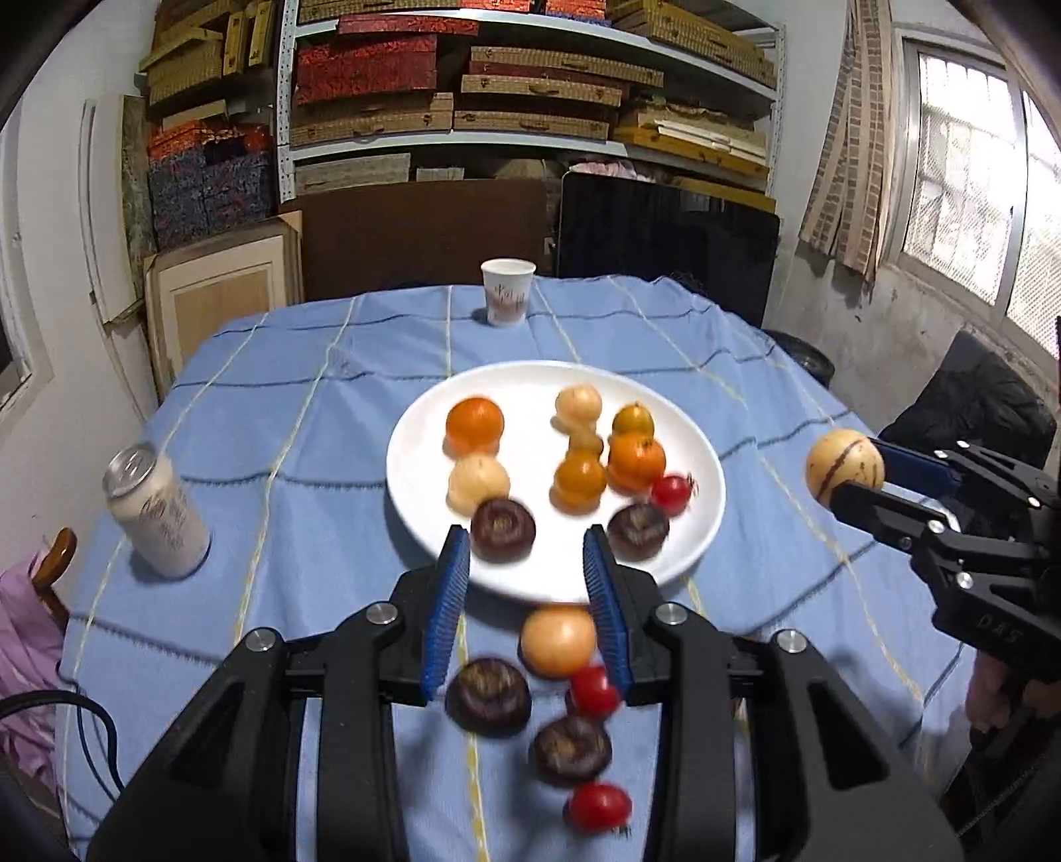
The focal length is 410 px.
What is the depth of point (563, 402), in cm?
34.9
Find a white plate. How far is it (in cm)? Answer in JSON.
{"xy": [524, 390], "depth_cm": 39.1}
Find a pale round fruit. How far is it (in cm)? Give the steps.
Pixel: (477, 477)
Opposite edges: (447, 498), (502, 466)
Apparent size = sqrt((502 - 447)^2 + (498 - 466)^2) = 64 px
Actual size: about 4.4 cm
Depth = focal length * actual size / apparent size = 410 * 4.4 / 64 = 28.2 cm
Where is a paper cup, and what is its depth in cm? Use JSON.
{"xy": [506, 276], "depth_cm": 49.7}
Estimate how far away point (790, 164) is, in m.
1.199
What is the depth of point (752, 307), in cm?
155.0
